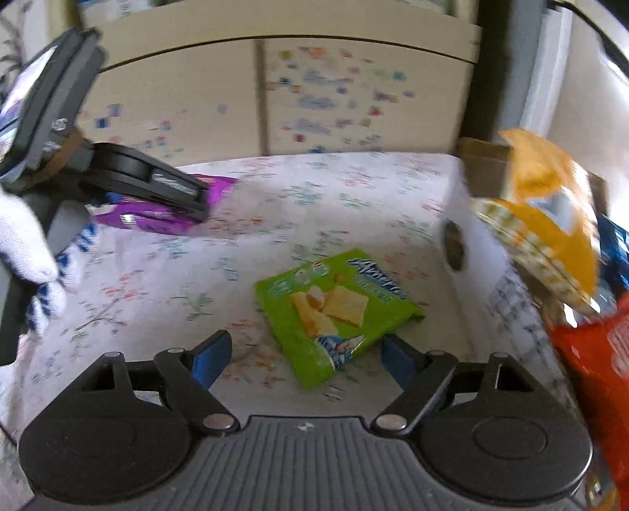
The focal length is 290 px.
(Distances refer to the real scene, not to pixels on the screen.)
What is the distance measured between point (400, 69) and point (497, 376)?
333 mm

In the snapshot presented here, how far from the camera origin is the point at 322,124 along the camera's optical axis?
1.021 ft

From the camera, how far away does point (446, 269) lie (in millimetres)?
189

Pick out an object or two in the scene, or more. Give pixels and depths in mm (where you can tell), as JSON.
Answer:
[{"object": "orange bag", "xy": [550, 204], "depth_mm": 88}, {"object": "red bag", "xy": [590, 362]}, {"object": "white box", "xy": [472, 220], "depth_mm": 148}, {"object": "green snack packet", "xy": [334, 311], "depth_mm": 153}]

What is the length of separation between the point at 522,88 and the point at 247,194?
1.272ft

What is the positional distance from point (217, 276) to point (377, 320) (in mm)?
109

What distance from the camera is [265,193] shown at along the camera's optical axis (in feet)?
0.870

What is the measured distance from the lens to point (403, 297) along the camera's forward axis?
160mm

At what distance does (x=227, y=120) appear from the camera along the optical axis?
289 mm

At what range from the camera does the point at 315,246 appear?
21.0 centimetres

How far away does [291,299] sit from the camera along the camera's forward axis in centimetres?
16.2

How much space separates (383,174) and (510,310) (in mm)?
221

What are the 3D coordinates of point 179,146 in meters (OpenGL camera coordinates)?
(-0.152, 0.144, -0.300)

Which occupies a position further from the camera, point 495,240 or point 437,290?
point 437,290

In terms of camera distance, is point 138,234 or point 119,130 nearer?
point 138,234

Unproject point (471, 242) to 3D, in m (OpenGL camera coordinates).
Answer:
(0.096, 0.015, -0.152)

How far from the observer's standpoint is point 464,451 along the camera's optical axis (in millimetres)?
43
